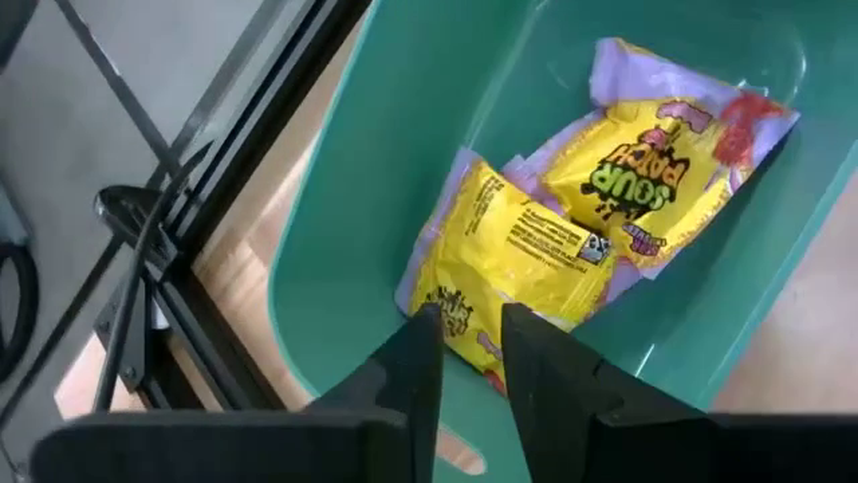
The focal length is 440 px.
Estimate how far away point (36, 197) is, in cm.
194.1
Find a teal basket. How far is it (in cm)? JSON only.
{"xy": [469, 71], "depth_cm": 18.8}
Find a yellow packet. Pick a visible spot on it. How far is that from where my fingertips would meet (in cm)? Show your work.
Where the fingertips would meet: pixel (473, 321), depth ≈ 11.0 cm
Yellow packet: pixel (502, 254), depth ≈ 16.7 cm
Forward = object depth - fingertip depth = 16.7 - 11.0 = 5.7 cm
Right of the fingertips ≈ 1.6 cm
Down from the fingertips ≈ -1.6 cm
Total distance = sqrt(forward^2 + right^2 + down^2) = sqrt(5.7^2 + 1.6^2 + (-1.6)^2) = 6.1 cm
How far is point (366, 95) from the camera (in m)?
0.153
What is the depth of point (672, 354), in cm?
16.2
